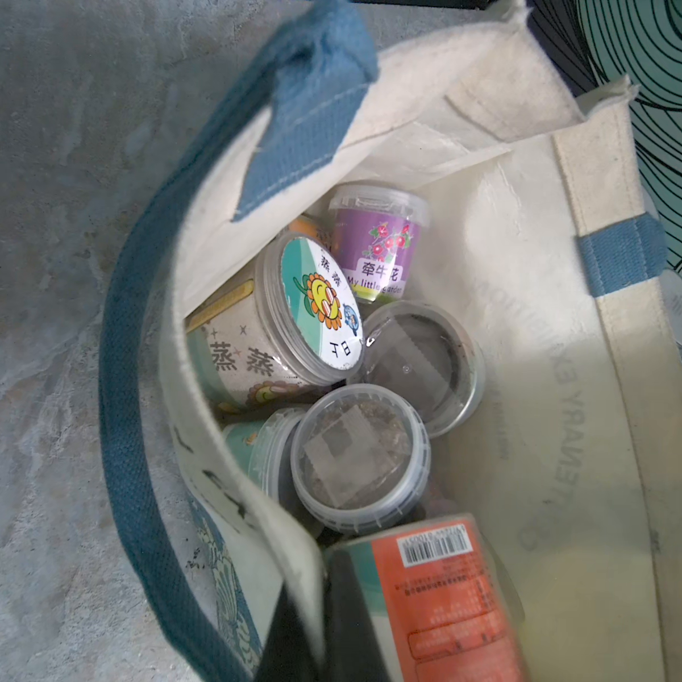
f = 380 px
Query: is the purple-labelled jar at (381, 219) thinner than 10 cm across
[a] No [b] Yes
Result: b
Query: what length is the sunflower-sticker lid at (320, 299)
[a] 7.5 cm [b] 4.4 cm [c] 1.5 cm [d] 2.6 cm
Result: a
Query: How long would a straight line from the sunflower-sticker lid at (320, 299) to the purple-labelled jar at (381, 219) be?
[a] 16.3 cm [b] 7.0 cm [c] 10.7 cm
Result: b
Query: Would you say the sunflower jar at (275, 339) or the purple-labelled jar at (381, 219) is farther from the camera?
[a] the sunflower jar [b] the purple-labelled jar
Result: b
